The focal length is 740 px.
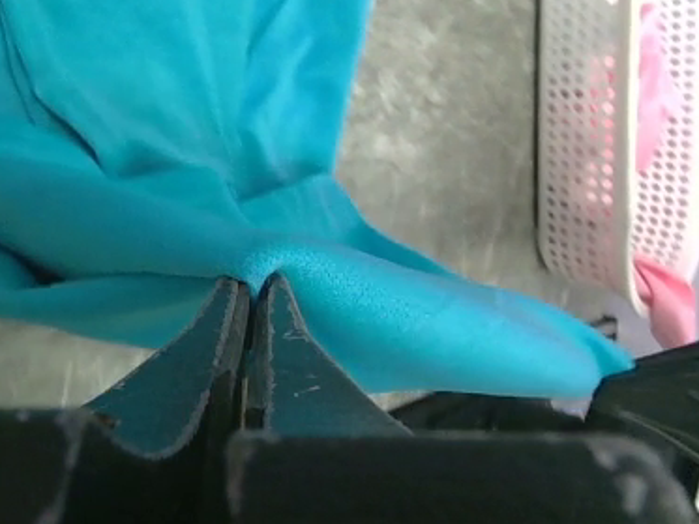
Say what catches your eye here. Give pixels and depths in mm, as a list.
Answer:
- cloth [178, 68]: 307 mm

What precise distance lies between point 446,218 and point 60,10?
0.32m

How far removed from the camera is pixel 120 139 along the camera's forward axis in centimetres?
28.5

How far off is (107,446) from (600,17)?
58.5cm

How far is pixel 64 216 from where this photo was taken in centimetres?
22.5

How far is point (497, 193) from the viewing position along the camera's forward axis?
22.97 inches

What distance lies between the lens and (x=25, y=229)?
23.6 centimetres

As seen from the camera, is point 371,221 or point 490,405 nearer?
point 371,221

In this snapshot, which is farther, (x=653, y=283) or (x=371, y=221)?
(x=653, y=283)

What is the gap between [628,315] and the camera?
837 millimetres

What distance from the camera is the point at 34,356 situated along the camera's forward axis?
0.940 ft

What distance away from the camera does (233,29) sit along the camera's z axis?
32.6cm

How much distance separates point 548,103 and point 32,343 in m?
0.46

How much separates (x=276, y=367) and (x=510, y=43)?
528 mm

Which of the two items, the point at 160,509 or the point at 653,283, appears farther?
the point at 653,283

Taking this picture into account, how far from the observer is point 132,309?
0.665 feet

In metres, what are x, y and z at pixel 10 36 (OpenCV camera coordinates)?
(-0.124, -0.082, 0.252)

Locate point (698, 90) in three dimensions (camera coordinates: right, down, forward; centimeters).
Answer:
(33.9, -16.8, 73.0)
